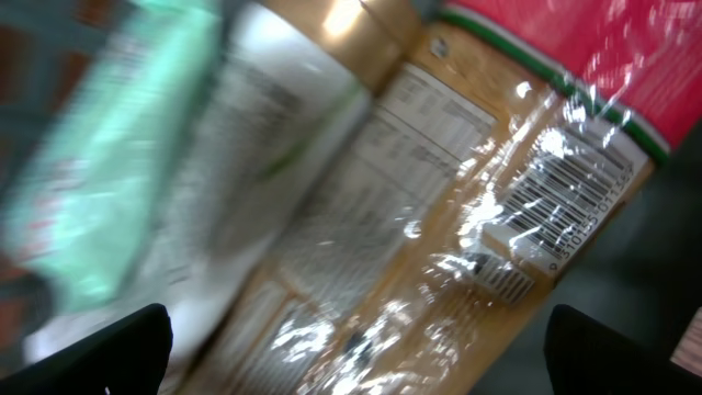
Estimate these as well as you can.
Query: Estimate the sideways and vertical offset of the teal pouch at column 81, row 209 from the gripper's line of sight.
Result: The move is 8.6 cm left and 2.0 cm up.
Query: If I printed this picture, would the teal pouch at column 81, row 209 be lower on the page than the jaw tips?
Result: No.
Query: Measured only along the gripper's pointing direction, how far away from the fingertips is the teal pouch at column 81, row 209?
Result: Still 2.9 cm.
